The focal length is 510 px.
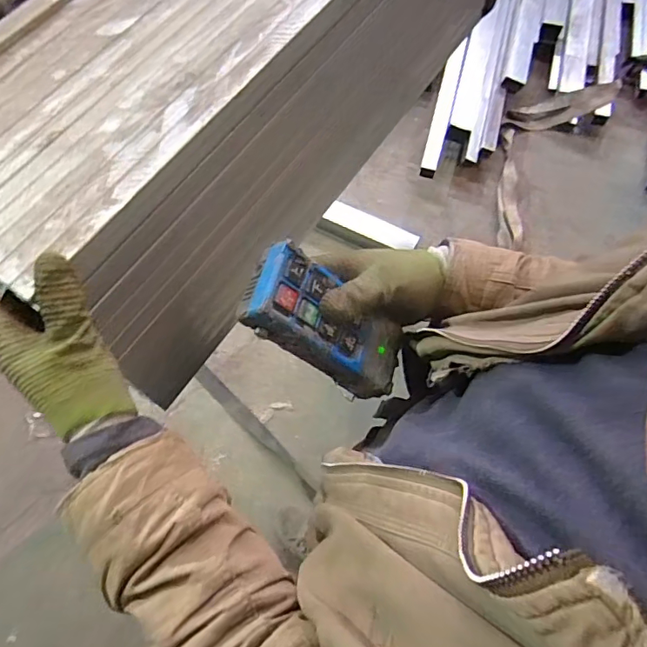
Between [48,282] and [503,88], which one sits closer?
[48,282]

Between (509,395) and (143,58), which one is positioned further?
(143,58)

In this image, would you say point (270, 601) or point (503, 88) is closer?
point (270, 601)

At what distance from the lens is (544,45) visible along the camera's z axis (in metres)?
2.083

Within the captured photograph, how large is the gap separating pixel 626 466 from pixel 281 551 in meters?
1.301

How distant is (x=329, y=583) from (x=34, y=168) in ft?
1.334

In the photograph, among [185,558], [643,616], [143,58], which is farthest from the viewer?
[143,58]

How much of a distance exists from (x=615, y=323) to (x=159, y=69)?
0.448m

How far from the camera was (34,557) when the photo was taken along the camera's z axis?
4.302 ft

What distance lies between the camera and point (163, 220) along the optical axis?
17.39 inches

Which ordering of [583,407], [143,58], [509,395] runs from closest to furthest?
1. [583,407]
2. [509,395]
3. [143,58]

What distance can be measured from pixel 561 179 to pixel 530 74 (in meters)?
0.483

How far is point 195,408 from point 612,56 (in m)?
2.106

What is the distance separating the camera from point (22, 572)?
1307 mm

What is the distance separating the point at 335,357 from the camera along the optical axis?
435 mm

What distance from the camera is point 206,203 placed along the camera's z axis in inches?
19.28

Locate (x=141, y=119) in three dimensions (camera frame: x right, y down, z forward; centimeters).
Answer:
(-15.9, -17.8, 44.9)

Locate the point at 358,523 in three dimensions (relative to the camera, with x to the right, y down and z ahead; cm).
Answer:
(2.1, 11.9, 30.7)

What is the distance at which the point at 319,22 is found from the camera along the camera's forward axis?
1.656 ft

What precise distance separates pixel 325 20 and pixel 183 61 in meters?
0.146

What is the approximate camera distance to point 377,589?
25.3 centimetres

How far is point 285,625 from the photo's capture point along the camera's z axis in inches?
12.90

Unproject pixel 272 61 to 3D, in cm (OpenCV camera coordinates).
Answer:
(-4.7, -24.0, 47.1)
